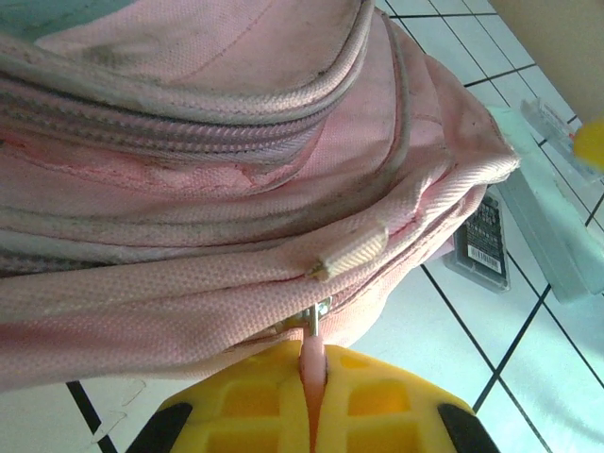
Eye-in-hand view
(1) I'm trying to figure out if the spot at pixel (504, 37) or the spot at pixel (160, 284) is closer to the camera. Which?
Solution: spot at pixel (160, 284)
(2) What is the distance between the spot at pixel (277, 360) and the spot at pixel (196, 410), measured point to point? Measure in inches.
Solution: 0.9
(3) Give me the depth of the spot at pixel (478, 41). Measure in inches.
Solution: 19.2
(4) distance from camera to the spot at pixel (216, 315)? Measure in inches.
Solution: 3.5
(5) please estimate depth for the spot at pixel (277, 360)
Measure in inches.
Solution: 3.2
